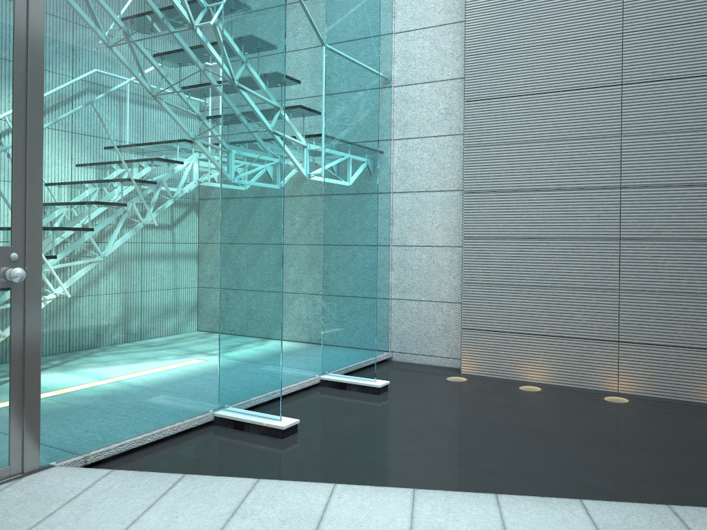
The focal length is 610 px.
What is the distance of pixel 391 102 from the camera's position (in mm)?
4635

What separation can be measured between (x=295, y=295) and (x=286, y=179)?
26.6 inches

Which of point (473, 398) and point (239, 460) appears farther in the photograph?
point (473, 398)

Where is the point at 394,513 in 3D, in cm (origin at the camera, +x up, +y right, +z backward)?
(-83, 13, -188)

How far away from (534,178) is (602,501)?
92.6 inches

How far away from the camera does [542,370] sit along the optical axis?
3911 mm

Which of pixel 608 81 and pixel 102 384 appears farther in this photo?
pixel 608 81

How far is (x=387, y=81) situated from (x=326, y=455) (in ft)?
9.66

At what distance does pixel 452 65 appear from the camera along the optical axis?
14.5 feet

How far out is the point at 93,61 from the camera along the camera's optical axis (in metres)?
2.38

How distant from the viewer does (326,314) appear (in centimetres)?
382

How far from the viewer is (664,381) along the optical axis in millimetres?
3564

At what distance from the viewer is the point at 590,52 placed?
12.4ft

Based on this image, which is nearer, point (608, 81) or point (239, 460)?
point (239, 460)

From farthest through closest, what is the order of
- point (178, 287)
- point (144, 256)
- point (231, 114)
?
point (231, 114) > point (178, 287) > point (144, 256)

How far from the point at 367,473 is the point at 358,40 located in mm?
2513

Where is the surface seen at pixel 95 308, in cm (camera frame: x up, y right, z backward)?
(-26, -101, -240)

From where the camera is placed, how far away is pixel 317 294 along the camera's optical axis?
379cm

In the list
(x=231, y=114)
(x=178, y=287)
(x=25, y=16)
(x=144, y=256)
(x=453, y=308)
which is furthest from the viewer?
(x=453, y=308)

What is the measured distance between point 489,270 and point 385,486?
225 centimetres

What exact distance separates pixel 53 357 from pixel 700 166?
11.3ft

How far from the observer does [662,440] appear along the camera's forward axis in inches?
110

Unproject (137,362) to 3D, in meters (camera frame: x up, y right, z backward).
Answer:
(-0.50, -0.91, -2.58)
